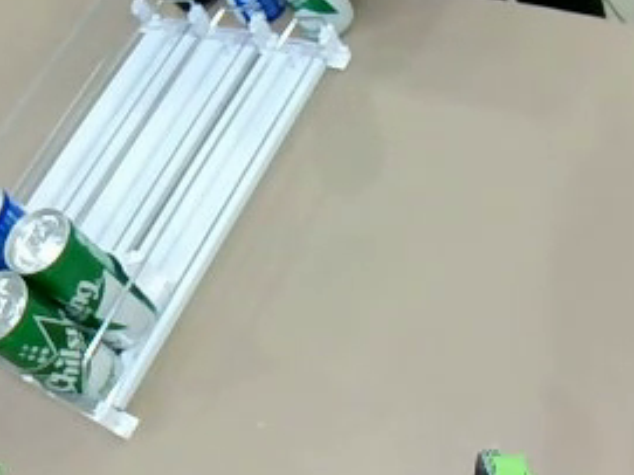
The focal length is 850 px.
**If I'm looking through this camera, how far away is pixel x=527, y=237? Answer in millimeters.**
601

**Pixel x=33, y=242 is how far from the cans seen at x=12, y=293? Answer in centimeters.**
3.9

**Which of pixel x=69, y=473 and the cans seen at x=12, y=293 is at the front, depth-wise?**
cans seen at x=12, y=293

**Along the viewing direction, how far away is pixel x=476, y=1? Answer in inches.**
28.4

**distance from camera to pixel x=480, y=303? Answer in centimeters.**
58.9

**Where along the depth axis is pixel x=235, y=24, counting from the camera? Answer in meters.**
0.804

